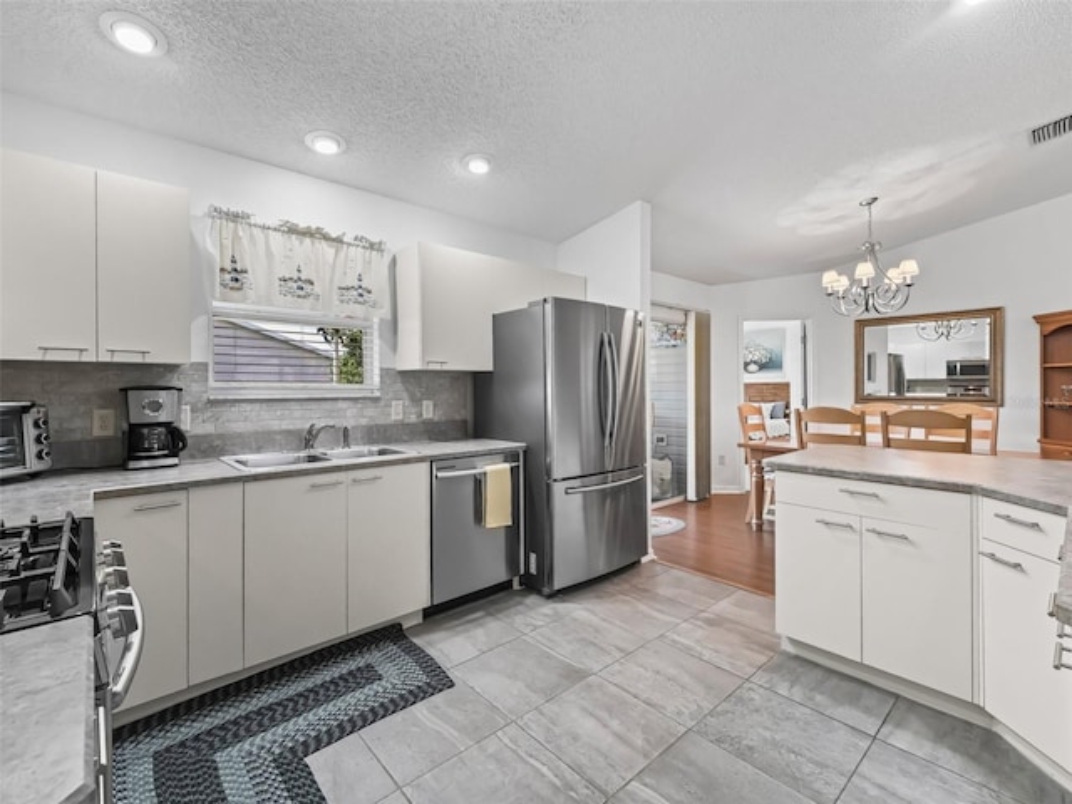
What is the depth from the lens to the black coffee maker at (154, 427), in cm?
219.3
